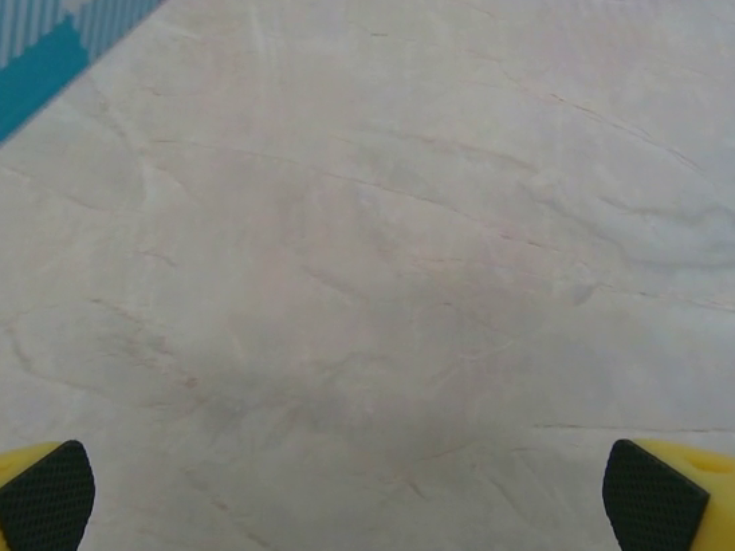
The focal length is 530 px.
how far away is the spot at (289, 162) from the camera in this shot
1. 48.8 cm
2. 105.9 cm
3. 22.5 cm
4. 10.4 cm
3
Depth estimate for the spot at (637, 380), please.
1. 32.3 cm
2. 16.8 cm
2
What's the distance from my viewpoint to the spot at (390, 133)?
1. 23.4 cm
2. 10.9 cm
1
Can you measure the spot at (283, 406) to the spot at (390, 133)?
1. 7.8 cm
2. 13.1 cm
2
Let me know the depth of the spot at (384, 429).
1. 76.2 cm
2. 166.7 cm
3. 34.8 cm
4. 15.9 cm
4
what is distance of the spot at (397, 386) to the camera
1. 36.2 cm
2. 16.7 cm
2
